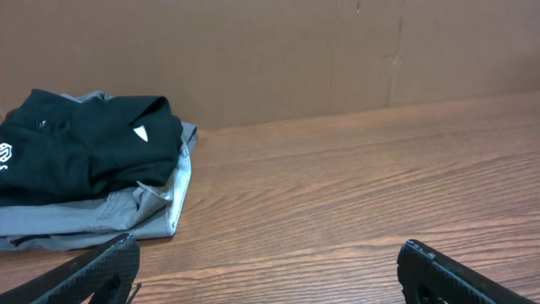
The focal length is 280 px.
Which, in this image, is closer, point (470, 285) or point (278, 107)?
point (470, 285)

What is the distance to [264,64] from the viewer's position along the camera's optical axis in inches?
21.93

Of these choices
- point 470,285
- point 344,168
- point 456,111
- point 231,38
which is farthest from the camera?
point 456,111

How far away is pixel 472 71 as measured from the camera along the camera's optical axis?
637mm

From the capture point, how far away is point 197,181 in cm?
43.2

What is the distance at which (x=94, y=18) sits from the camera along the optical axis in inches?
18.54

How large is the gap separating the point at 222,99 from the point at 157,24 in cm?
18.1

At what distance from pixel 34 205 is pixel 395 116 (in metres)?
0.64

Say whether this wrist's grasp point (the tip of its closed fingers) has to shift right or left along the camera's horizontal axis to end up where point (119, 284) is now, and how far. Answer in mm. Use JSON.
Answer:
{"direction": "left", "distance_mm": 46}

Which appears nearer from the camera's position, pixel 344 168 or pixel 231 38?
pixel 344 168

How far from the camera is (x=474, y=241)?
0.30 metres

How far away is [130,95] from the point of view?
0.55 m

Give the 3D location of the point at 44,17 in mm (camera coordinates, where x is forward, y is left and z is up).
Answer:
(460, 385, 230)

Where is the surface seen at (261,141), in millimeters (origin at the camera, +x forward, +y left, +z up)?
(539, 19, 23)

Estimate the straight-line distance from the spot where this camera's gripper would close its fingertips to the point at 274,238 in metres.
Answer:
0.23

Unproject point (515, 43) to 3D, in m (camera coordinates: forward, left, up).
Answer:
(0.617, -0.556, 0.249)

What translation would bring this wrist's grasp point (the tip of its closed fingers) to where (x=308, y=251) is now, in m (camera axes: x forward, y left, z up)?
(0.205, -0.042, -0.074)

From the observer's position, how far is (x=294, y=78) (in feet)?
1.91

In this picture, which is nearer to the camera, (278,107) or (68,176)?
(68,176)

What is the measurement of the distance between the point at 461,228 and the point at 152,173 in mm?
378

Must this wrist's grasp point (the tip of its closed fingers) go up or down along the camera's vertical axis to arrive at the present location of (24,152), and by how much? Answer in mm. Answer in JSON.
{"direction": "up", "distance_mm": 34}

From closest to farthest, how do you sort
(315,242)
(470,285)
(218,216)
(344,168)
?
(470,285)
(315,242)
(218,216)
(344,168)

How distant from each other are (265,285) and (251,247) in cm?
5.0

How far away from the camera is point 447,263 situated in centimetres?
7.3

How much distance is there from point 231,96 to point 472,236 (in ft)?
1.53

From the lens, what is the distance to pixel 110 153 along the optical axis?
33.9 cm

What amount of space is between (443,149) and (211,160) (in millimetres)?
405
